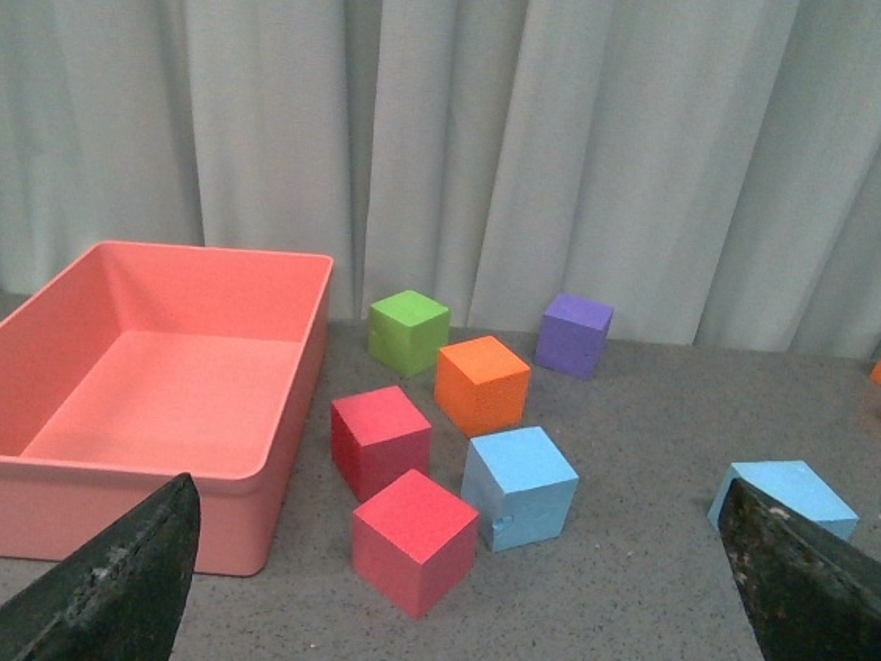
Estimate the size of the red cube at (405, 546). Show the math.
True span ≈ 8.0 cm
Edges: (370, 582), (455, 497)
Span in the image = √((455 − 370)² + (582 − 497)²) = 120 px
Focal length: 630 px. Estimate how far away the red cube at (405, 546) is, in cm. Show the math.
Depth = focal length × true span ÷ span in the image = 630 × 8.0 ÷ 120 = 42.0 cm
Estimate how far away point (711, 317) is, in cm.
72.7
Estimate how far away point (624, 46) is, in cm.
57.1
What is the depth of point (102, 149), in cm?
63.3
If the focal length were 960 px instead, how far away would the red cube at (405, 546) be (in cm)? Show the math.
Depth = focal length × true span ÷ span in the image = 960 × 8.0 ÷ 120 = 64.0 cm
